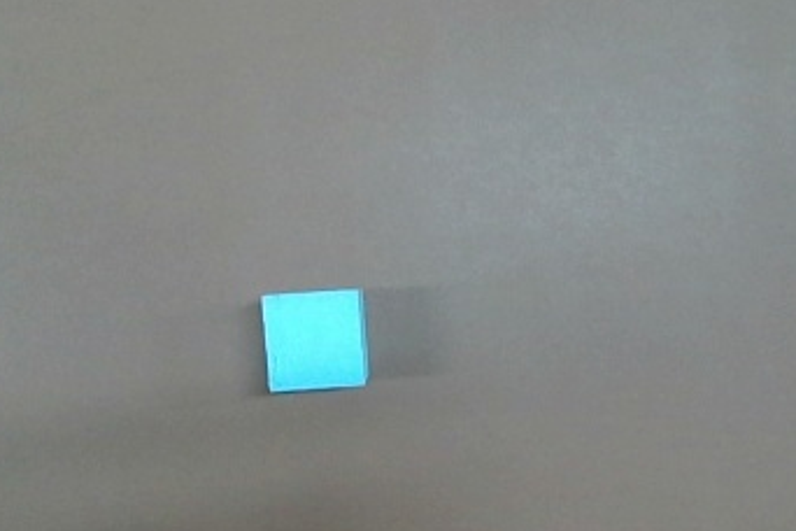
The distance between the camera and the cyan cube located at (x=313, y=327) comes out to 21.6 inches.
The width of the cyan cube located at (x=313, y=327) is 2.3 inches.
